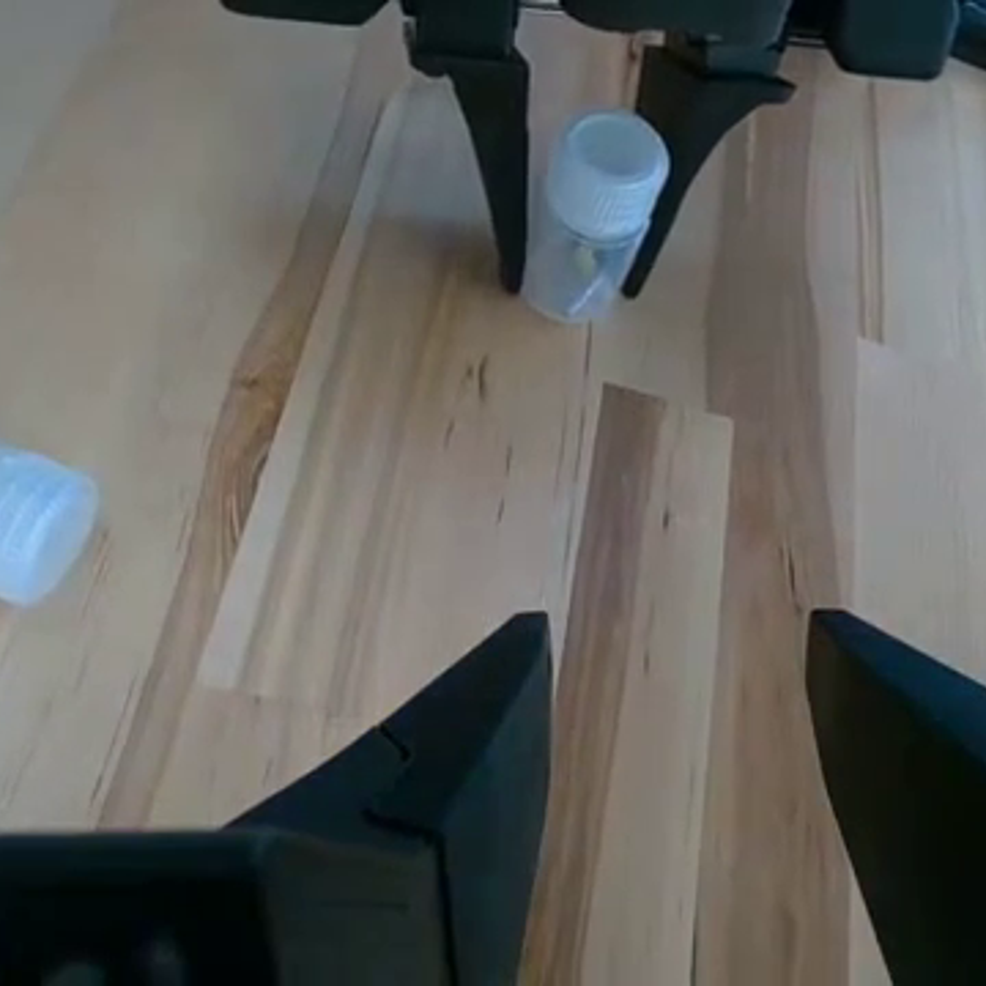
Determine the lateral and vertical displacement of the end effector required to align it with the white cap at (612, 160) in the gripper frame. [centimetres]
It's 1.0 cm left and 5.6 cm up in the gripper's frame.
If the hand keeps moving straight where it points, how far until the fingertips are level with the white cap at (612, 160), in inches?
The white cap at (612, 160) is 5.6 in ahead.
